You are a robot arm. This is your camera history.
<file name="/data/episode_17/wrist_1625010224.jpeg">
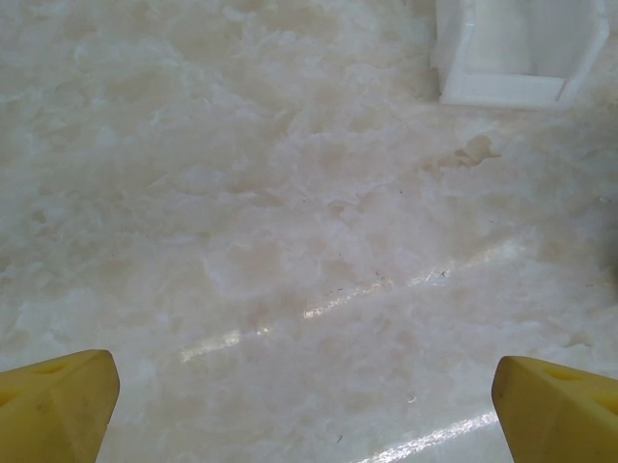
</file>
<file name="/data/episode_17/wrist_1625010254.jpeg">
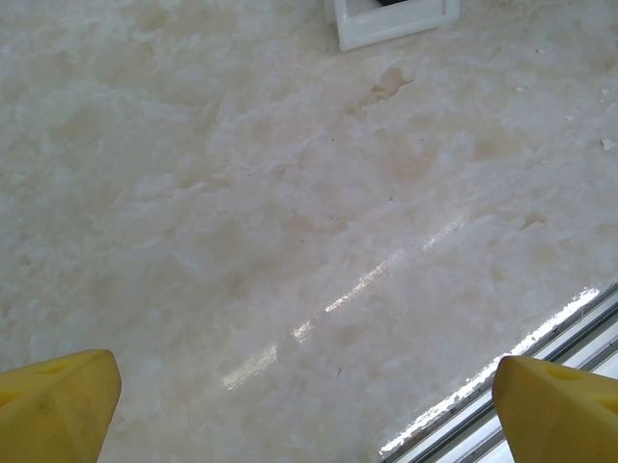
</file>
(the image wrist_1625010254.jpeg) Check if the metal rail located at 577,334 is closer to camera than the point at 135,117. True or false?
true

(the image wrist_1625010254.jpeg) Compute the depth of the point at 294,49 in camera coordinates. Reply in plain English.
The picture puts the point at 294,49 at a depth of 406mm.

